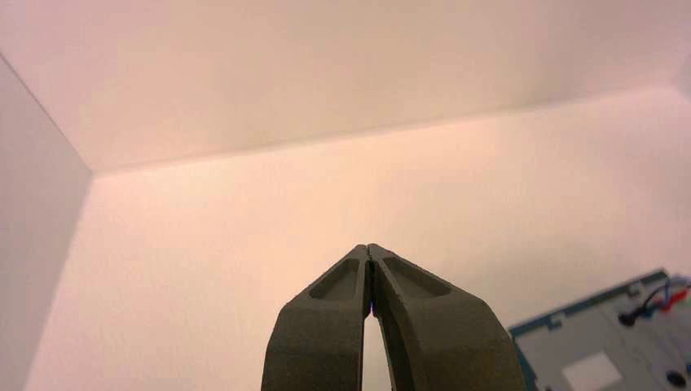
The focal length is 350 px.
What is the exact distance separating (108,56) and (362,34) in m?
0.329

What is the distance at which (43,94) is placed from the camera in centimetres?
46.1

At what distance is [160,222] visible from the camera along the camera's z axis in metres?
0.542

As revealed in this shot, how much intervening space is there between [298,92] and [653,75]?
2.187ft

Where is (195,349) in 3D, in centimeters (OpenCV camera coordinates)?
(-18.0, 18.6, 42.5)

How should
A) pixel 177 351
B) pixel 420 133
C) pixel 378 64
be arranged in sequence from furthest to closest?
pixel 420 133 > pixel 378 64 > pixel 177 351

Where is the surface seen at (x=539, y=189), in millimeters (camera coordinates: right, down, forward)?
(311, -11, 560)

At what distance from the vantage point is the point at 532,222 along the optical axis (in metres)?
0.521

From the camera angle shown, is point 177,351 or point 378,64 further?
point 378,64

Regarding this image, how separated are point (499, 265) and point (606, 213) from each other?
20.4 cm

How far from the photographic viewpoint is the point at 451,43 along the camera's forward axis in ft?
1.699

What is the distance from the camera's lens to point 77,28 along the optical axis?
414 millimetres

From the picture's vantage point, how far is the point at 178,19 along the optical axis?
426 mm

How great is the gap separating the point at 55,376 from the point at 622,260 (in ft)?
2.410

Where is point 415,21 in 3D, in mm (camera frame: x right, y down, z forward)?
(98, -241, 483)

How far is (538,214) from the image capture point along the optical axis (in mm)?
528

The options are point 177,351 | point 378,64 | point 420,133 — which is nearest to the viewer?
point 177,351

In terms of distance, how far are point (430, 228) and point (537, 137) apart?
0.298 metres

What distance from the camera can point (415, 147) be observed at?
0.627m

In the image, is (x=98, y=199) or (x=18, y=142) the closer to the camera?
(x=18, y=142)

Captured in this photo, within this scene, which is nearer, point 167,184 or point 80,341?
point 80,341

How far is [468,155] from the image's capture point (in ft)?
2.005
